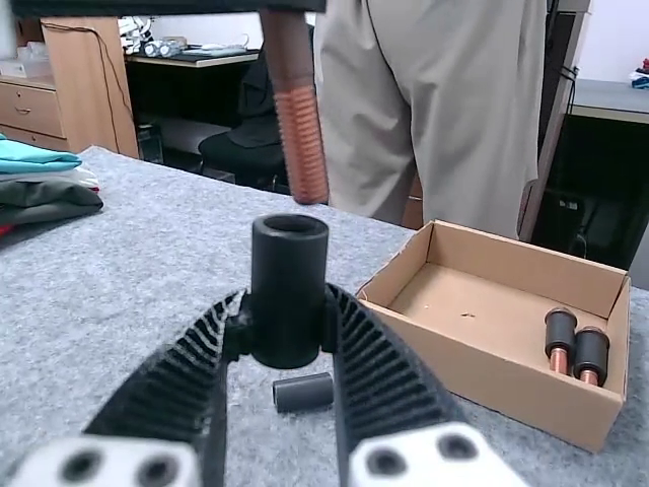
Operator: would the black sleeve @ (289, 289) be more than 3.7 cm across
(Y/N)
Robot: N
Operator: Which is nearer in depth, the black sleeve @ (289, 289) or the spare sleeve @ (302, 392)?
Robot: the black sleeve
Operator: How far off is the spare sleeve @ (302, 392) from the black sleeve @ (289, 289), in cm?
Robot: 15.8 cm
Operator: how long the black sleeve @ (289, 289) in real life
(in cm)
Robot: 4.2 cm
